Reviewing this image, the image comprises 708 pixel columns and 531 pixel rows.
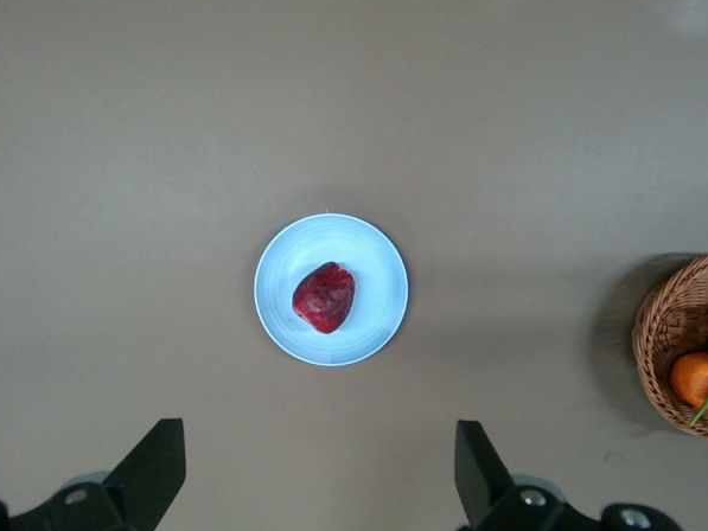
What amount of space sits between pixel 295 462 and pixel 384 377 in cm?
17.5

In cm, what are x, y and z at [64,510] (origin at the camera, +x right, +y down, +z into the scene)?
(-6.3, 5.4, 9.8)

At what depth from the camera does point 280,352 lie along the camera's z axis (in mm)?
625

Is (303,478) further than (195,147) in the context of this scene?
Yes

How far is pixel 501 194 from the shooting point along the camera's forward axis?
61.1 cm

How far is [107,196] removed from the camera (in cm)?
60.1

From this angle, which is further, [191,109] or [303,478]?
[303,478]

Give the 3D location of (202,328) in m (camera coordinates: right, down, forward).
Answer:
(-0.206, 0.086, 0.619)

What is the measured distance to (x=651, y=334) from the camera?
0.563m

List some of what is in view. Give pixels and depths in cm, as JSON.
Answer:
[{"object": "apple", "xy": [325, 296], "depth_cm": 53.7}, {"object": "plate", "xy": [374, 257], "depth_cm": 60.7}]

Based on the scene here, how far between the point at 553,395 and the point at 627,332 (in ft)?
0.437

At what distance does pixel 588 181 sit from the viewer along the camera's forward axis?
0.611m

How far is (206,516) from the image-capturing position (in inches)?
25.33

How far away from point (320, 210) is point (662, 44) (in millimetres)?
491

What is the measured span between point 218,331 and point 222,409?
0.364 feet

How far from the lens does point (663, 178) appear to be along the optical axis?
0.612 m

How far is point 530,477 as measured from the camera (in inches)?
25.40
